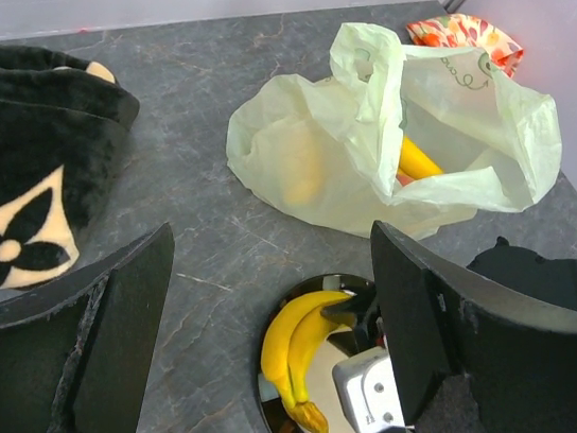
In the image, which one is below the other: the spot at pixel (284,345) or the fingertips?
the spot at pixel (284,345)
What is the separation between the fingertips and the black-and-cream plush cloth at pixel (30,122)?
0.36 m
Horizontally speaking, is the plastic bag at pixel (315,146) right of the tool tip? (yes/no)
yes
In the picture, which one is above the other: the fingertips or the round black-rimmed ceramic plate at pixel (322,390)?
the fingertips
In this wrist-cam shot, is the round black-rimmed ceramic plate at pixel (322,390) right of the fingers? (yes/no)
yes
